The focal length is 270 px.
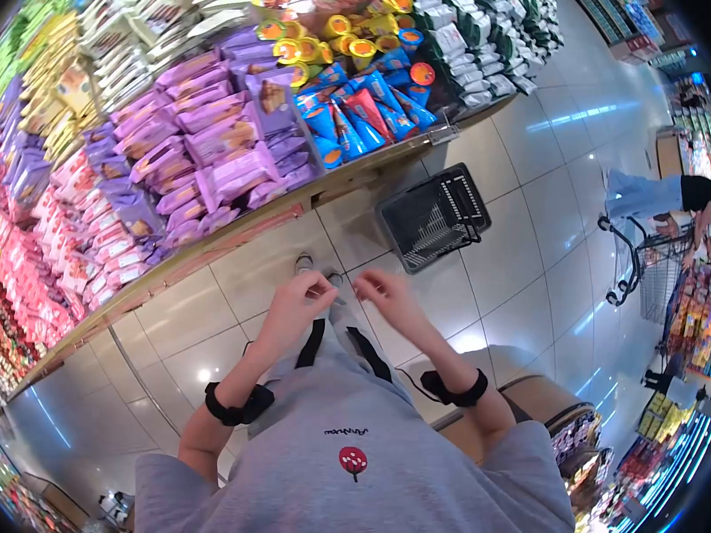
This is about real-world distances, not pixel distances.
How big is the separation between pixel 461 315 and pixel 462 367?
4.381 feet

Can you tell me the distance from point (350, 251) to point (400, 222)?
312 mm

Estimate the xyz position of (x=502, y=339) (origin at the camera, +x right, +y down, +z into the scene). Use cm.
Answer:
(100.8, 49.3, 162.5)

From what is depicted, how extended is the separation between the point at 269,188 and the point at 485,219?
1.130 meters

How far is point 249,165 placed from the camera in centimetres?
38.0

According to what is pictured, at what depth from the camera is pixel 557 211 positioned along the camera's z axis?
166.7cm

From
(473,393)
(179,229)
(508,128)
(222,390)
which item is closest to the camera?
(222,390)

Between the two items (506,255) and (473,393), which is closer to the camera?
(473,393)

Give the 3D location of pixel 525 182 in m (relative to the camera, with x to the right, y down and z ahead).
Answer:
(1.167, -0.569, 1.546)

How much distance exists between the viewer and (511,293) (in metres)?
1.571

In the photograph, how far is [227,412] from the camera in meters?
0.297

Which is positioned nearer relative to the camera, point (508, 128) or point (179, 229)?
point (179, 229)

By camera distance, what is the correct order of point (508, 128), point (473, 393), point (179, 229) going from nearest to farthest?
point (473, 393) < point (179, 229) < point (508, 128)

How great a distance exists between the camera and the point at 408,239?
1431 millimetres

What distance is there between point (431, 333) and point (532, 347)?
1.932 meters

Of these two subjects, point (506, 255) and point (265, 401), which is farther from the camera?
point (506, 255)

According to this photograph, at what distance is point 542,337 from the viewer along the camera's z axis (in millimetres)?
1724

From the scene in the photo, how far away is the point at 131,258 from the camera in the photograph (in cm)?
40.3

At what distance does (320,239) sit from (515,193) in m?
1.284

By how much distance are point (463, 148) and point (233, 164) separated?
57.21 inches

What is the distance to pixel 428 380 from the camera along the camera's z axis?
395 mm

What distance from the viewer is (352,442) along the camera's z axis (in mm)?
201

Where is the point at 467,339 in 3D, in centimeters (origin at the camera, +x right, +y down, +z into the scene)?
(71.4, 45.8, 159.3)
